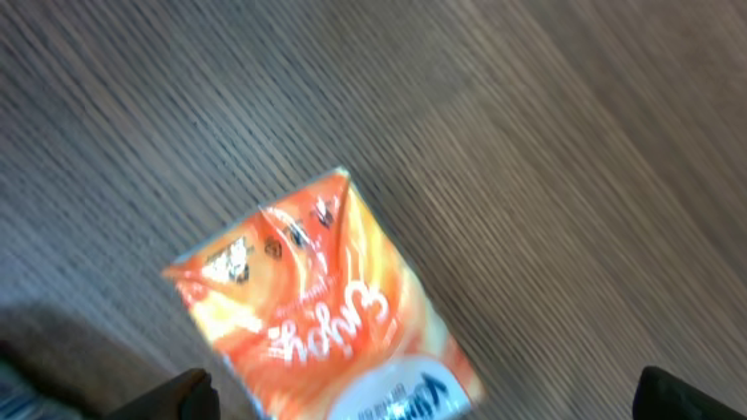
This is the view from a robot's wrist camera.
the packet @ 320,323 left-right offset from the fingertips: 0.025 m to the left
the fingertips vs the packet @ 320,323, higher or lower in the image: lower
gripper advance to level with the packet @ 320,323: 0.016 m
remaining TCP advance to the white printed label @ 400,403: 0.007 m
